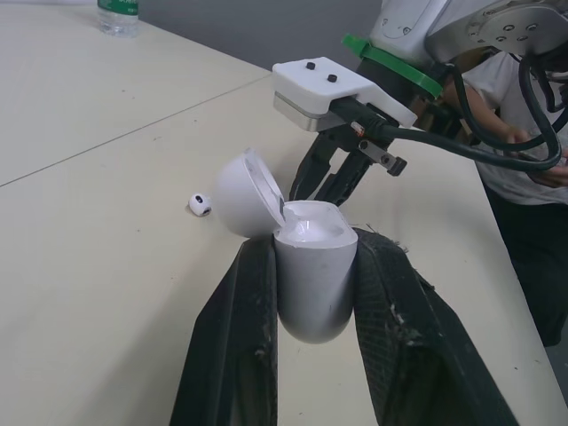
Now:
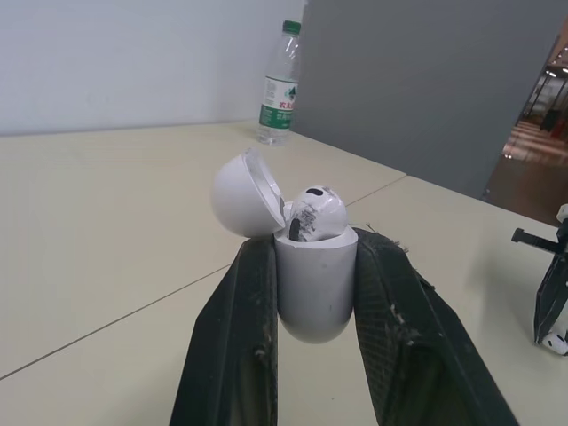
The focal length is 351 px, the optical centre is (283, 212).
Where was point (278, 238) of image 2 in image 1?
moved
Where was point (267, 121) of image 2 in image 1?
[107, 3]
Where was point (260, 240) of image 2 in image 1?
on the gripper
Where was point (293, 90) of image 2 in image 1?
out of view
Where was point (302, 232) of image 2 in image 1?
moved
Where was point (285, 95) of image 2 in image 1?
out of view
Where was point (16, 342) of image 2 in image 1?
out of view
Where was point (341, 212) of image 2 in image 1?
moved
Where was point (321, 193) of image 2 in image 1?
moved
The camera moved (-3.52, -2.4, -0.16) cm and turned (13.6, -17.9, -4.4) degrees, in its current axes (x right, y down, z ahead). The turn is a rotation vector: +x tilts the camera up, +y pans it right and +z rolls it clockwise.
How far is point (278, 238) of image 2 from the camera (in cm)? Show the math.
In image 1: it moved, so can't triangulate
Estimated depth ~ 8.1 cm
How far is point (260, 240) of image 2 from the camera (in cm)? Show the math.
In image 1: it moves with the camera, so can't triangulate
Estimated depth ~ 8.3 cm
